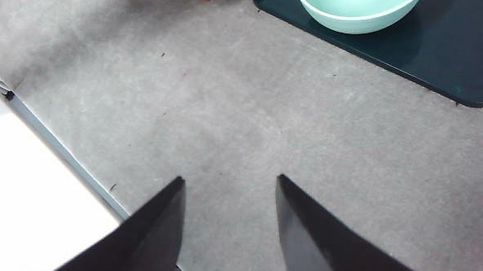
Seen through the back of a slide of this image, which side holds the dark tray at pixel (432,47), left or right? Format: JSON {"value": "left"}
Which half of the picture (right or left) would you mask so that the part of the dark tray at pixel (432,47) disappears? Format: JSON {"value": "right"}
